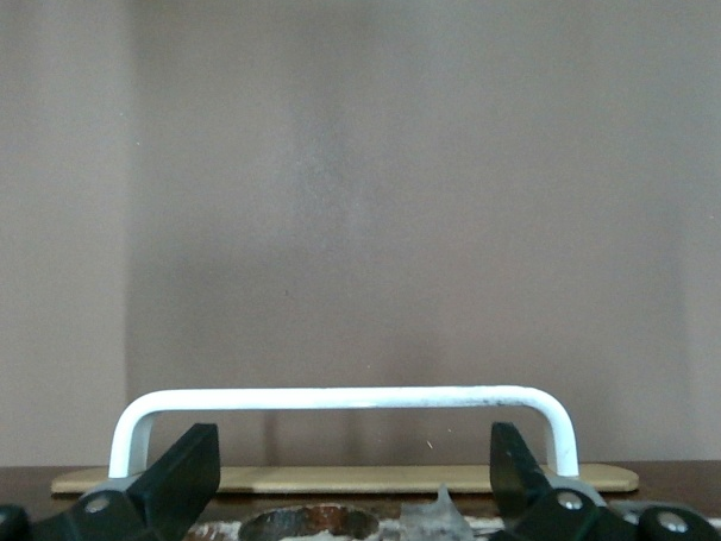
Input: What planar nudge makes the fingers point straight at the white handle @ (x=136, y=422) in cm?
Output: The in-plane displacement between the gripper axis and the white handle @ (x=136, y=422) amounts to 7.4cm to the left and 1.2cm up.
Input: I'd like the distance from the camera to the white handle @ (x=136, y=422). (in cm)
Output: From the look of it, the white handle @ (x=136, y=422) is 15.5cm from the camera.
